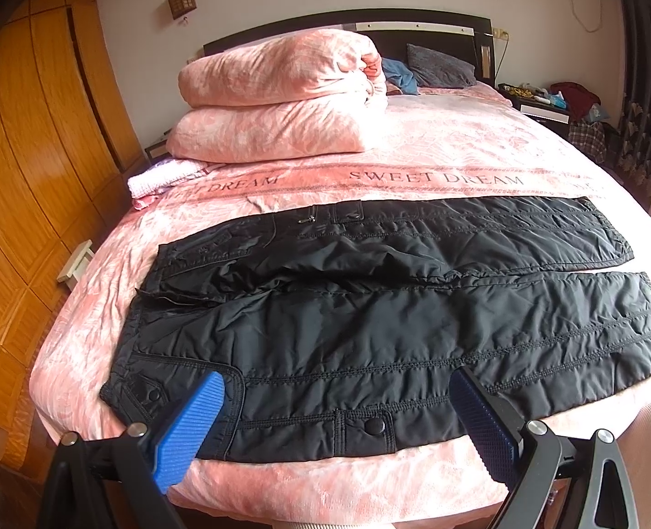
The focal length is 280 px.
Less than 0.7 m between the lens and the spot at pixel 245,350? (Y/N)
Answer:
Y
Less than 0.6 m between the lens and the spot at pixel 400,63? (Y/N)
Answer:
N
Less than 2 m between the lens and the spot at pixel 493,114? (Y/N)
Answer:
Y
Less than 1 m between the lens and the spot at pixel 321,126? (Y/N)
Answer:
Y
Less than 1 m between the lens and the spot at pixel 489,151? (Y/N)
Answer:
Y
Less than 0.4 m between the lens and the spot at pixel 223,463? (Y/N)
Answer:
Y
